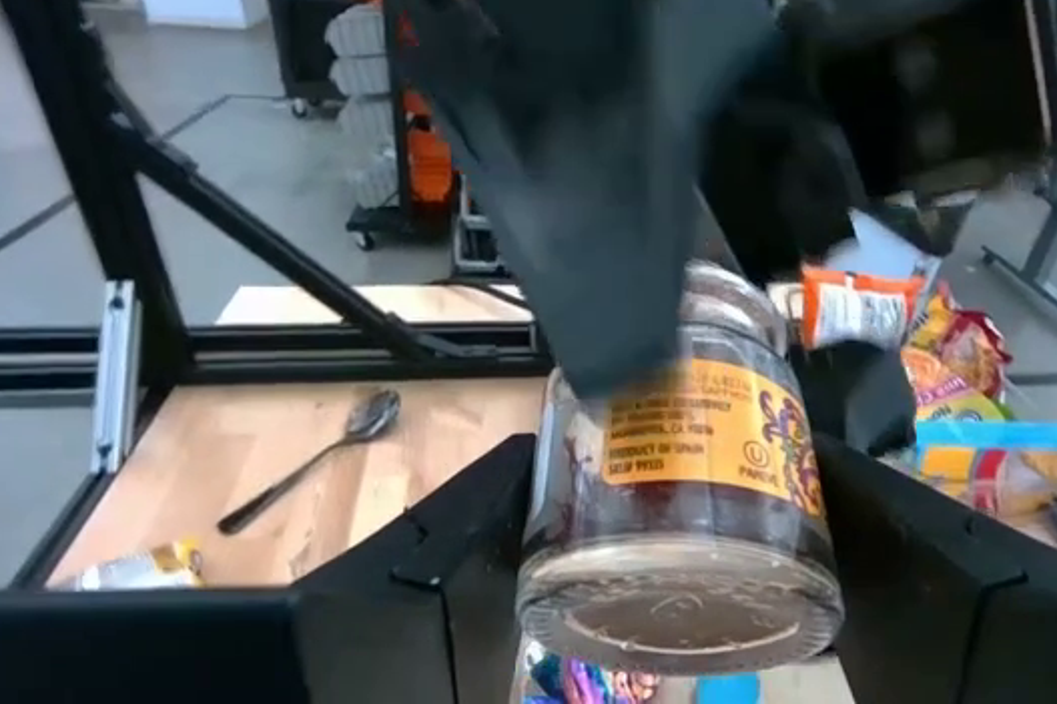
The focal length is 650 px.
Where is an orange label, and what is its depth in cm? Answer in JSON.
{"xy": [709, 426], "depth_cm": 7.8}
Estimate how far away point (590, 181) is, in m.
0.08
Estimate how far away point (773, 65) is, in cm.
13.9
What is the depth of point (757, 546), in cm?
7.0
